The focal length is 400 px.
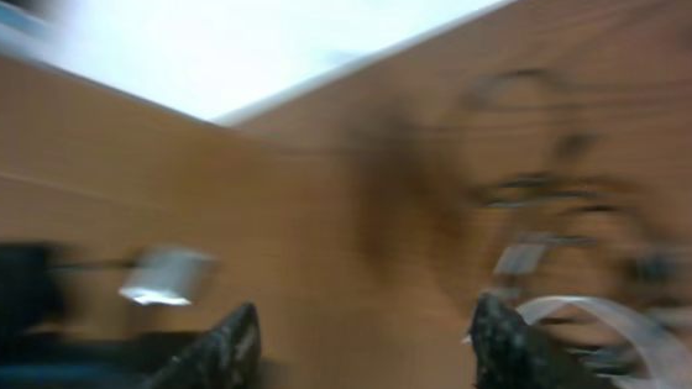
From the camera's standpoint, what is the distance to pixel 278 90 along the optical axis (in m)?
0.756

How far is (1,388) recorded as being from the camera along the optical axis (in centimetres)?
25.3

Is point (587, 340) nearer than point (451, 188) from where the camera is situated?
Yes

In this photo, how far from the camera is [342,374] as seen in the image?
0.507m

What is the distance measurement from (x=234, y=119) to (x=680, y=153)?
2.786ft

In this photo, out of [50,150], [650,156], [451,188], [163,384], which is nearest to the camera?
[163,384]

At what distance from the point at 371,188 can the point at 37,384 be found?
0.395 meters

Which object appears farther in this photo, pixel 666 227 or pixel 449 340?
pixel 449 340

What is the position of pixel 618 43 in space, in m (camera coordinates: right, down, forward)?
(0.239, -0.132, 0.341)

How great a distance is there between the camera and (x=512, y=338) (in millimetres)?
74

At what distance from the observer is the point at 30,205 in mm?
735

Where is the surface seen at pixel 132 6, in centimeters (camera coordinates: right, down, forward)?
(-29.9, -26.4, 56.3)

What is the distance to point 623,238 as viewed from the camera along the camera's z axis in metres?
0.304

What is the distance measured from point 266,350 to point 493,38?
0.563m

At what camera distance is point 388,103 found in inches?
22.34

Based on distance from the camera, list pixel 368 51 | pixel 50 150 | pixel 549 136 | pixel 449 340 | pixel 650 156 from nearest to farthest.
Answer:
pixel 650 156, pixel 549 136, pixel 449 340, pixel 368 51, pixel 50 150

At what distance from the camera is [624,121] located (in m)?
0.323

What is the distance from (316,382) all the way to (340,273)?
5.82 inches

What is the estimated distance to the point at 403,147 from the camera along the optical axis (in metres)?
0.520

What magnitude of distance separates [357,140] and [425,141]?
13.6 centimetres

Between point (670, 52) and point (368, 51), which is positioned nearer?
point (670, 52)

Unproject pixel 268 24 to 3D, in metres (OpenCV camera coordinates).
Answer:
(-0.105, -0.234, 0.548)

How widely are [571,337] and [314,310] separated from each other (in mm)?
354
